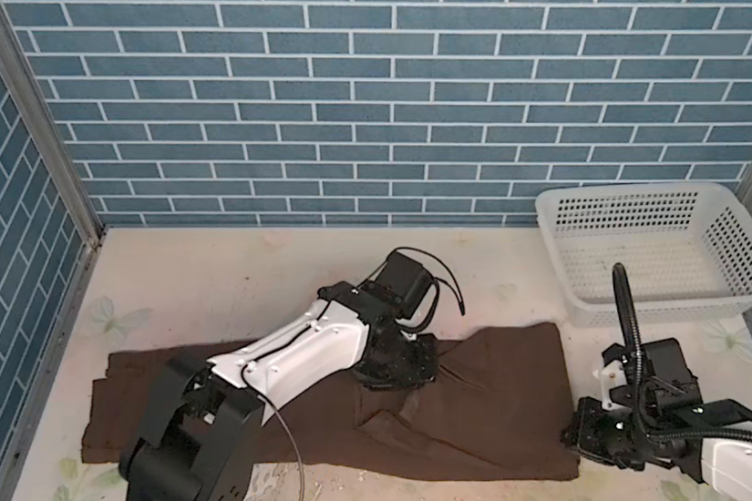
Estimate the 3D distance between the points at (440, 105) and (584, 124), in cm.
24.2
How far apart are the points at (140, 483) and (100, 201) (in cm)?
82.6
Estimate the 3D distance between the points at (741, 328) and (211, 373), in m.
0.912
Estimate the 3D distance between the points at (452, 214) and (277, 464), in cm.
56.9
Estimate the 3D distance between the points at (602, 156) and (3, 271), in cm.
96.9
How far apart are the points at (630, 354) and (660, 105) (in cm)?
52.9
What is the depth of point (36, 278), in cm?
109.7
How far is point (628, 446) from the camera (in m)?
0.753
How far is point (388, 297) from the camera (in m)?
0.770
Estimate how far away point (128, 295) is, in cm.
113.6
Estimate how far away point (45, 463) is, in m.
0.945
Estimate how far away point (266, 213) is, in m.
1.252
